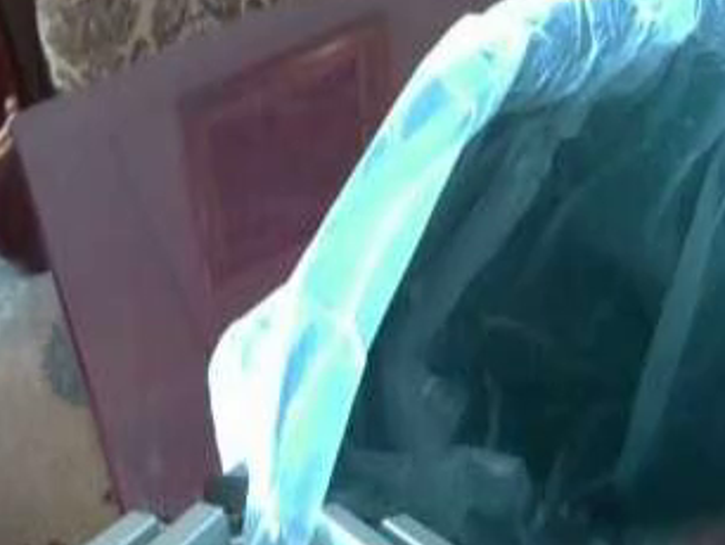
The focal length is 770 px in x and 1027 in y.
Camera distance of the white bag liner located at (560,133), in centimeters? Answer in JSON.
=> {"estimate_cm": 23.2}
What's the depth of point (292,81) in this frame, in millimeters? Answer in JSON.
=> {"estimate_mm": 914}
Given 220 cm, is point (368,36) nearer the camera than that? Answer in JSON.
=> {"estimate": true}
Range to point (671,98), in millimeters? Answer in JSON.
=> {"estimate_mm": 238}
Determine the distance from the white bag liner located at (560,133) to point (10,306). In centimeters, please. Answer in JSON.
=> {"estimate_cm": 136.6}
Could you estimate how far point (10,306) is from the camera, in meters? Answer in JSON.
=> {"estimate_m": 1.384}
